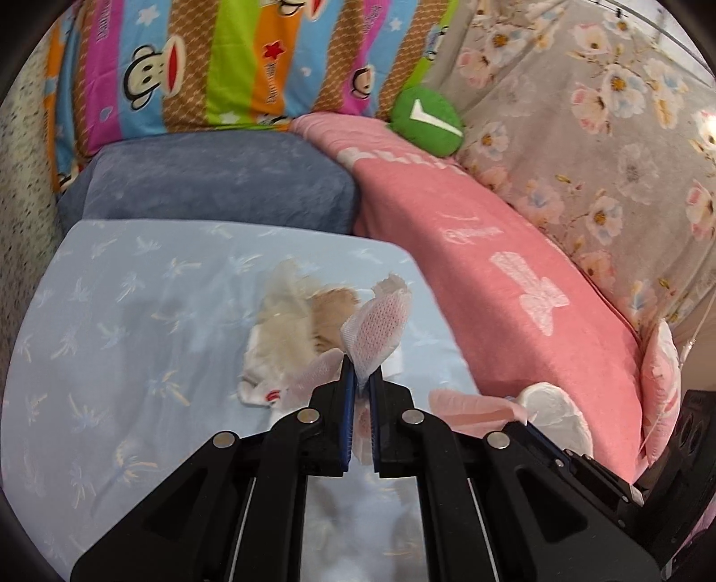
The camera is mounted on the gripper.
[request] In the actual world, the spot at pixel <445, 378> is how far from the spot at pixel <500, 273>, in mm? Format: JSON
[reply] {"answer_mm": 287}
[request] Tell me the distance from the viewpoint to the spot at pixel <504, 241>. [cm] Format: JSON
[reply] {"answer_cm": 67.2}
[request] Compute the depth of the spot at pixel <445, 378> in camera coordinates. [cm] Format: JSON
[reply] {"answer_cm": 35.4}
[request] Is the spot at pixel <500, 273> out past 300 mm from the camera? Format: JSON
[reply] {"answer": true}
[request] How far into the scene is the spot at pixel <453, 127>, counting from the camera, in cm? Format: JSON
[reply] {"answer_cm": 103.4}
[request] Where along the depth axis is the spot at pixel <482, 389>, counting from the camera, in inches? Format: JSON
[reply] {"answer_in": 20.3}
